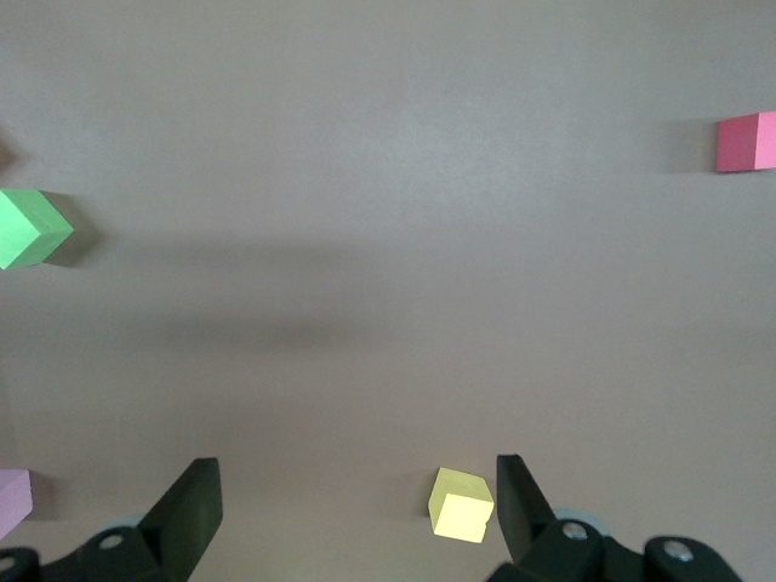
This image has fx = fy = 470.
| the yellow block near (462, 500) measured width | 0.082 metres |
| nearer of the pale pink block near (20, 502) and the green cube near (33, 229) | the green cube |
